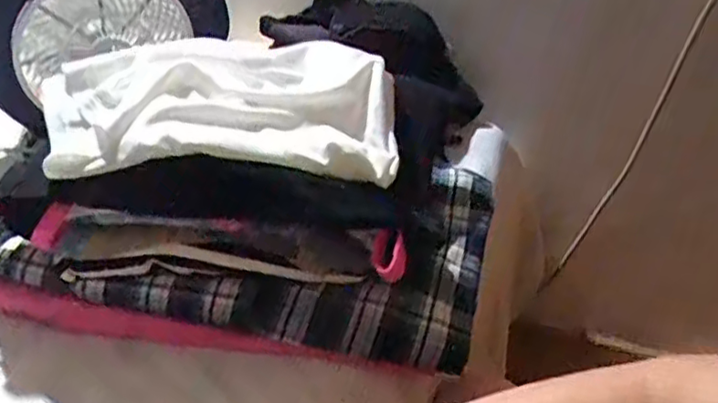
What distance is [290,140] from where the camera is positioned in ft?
1.542

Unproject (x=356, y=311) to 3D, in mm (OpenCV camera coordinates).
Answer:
(-2, 78, 470)

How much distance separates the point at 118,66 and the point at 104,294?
17.0 cm

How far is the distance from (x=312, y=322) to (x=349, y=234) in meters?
0.071

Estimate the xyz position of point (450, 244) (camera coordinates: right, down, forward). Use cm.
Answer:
(7.2, 3.4, 51.9)

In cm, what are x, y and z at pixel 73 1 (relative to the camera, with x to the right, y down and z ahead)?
(-27.4, -19.3, 63.3)

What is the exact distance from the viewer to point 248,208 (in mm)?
449

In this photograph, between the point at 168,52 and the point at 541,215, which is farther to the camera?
the point at 541,215

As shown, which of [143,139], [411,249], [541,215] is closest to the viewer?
[143,139]

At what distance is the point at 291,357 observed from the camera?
474 mm

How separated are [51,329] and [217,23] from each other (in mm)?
373

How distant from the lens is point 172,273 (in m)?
0.472

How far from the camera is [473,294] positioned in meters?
0.514

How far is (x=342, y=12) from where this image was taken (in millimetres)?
789

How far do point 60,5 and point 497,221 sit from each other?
1.931 ft

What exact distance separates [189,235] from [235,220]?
0.119 ft

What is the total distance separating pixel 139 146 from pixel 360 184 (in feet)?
0.486

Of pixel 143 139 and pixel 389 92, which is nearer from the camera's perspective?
pixel 143 139

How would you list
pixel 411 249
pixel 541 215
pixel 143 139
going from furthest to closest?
pixel 541 215, pixel 411 249, pixel 143 139

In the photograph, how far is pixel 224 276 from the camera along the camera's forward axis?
0.472m

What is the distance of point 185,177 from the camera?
0.441m

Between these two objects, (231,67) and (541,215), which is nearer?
(231,67)

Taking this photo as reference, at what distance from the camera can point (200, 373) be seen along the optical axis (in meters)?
0.454
